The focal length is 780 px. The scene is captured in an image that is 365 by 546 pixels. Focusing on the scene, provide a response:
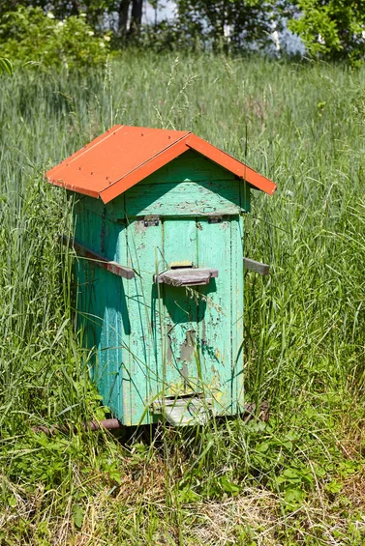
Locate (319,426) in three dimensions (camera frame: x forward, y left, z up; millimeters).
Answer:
(3598, -627, -707)

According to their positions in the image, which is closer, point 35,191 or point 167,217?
point 167,217

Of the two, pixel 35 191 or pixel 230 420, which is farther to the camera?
pixel 35 191

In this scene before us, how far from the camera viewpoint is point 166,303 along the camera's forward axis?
3.23 meters

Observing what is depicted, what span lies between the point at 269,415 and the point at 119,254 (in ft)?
3.41

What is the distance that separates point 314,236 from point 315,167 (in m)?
0.75

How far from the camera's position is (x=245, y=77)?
8.32 m

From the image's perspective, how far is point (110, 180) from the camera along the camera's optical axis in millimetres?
3122

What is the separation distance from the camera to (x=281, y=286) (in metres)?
3.87

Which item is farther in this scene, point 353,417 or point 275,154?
point 275,154

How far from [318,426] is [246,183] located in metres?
1.17

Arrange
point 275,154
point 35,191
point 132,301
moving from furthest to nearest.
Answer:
1. point 275,154
2. point 35,191
3. point 132,301

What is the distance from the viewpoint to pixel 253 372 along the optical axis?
3709 millimetres

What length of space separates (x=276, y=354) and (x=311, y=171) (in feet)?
5.92

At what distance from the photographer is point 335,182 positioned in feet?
15.2

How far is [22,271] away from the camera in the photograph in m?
3.67

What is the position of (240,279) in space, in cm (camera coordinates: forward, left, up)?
(337, -25, -3)

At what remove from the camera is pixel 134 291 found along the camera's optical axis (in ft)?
10.4

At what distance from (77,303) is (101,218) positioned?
0.62 metres

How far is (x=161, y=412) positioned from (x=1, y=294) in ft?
3.05

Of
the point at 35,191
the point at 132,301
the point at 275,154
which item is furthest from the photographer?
the point at 275,154

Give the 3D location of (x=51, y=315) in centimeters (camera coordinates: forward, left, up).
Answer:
(379, 63, -21)

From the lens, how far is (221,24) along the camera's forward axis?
51.1 feet
